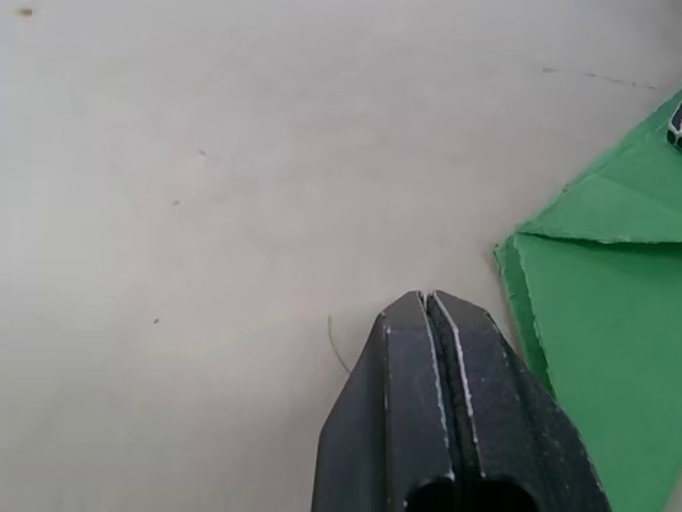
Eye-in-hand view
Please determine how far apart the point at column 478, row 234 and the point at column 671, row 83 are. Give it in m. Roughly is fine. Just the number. 0.08
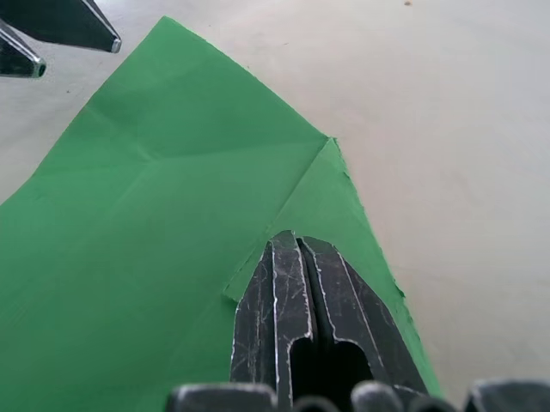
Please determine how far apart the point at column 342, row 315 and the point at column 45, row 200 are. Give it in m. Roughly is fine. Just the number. 0.12
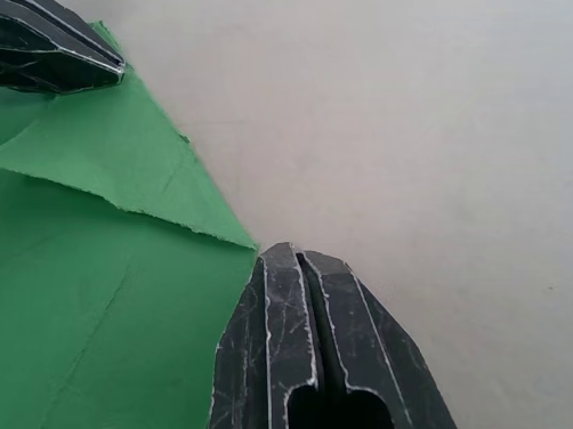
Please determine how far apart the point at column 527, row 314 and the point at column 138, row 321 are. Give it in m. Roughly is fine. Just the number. 0.08
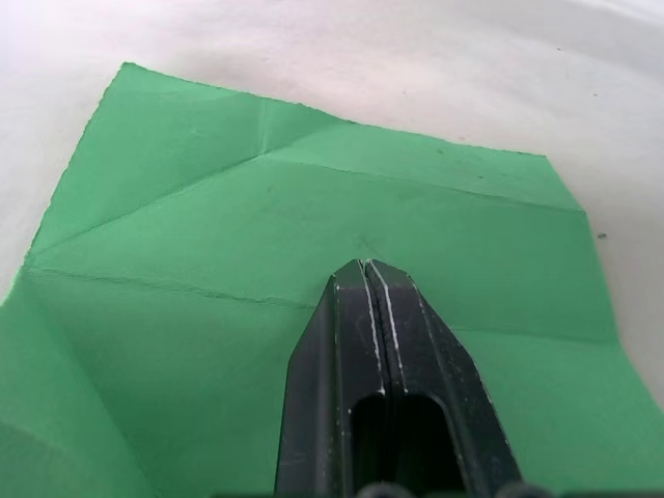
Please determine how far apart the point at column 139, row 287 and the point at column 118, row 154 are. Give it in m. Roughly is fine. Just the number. 0.04
